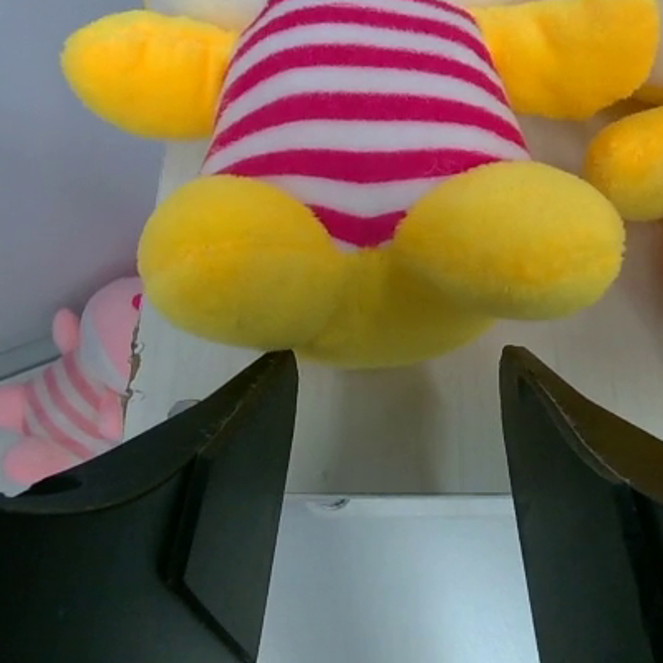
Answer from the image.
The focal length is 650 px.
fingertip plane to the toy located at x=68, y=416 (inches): 6
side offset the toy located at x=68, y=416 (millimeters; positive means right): -240
